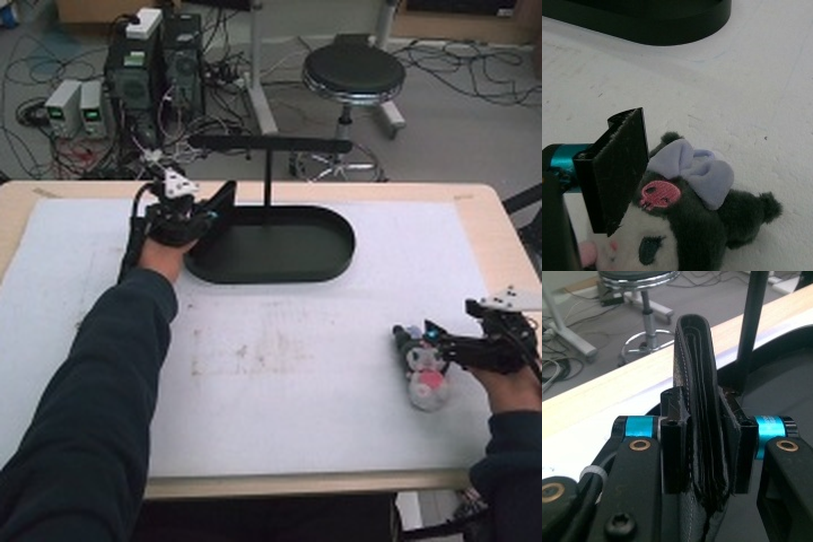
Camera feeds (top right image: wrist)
**Which one's nearer, the spot at pixel (x=708, y=15) or the spot at pixel (x=717, y=169)? Answer in a sentence.**
The spot at pixel (x=717, y=169) is in front.

**What is the distance between the camera and the small plush toy seen at (x=690, y=226)? [centimeters] Answer in a sentence.**
That's 10.1 cm.

**Find the distance between the spot at pixel (x=673, y=181) and the camera. [centimeters] Answer in a sentence.**
The depth is 12.0 cm.

**Can you tell if the spot at pixel (x=595, y=169) is more than 11 cm away from the camera? True or false?**
False

**What's the distance to the spot at pixel (x=770, y=106) from the camera position? [centimeters] Tell me briefly.**
20.0 cm from the camera.

